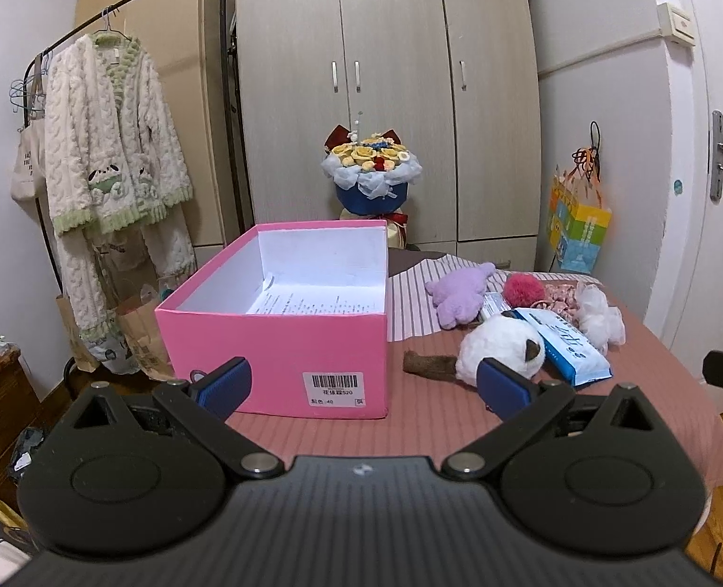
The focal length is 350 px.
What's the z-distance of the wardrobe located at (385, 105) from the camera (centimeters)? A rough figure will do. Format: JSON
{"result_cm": 100}

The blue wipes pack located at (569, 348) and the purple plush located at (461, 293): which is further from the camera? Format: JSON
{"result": "purple plush"}

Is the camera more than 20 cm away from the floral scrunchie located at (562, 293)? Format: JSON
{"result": true}

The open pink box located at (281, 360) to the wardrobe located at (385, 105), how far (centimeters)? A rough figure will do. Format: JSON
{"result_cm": 98}

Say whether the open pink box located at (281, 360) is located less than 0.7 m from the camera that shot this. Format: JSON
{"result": true}

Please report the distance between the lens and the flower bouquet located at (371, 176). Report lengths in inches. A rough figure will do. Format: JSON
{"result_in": 33}

